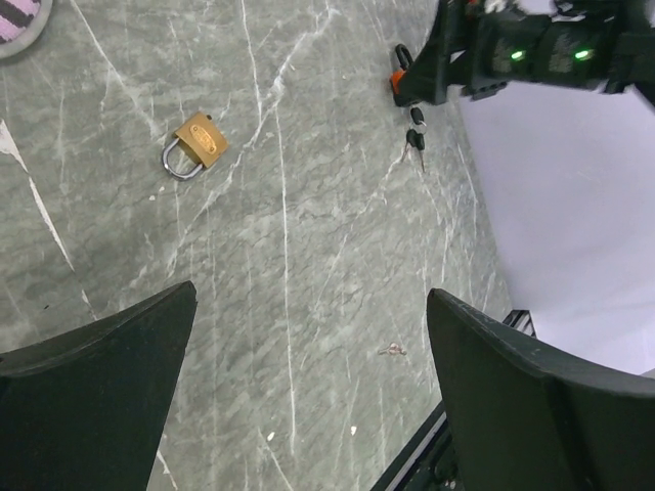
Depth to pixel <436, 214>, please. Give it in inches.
roughly 22.5in

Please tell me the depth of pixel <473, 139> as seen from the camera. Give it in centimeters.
roughly 66.9cm

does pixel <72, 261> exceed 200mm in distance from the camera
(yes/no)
yes

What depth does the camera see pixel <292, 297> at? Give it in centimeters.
roughly 38.5cm

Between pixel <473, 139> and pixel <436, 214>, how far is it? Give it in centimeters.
roughly 18.8cm

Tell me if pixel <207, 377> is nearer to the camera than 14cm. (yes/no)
no

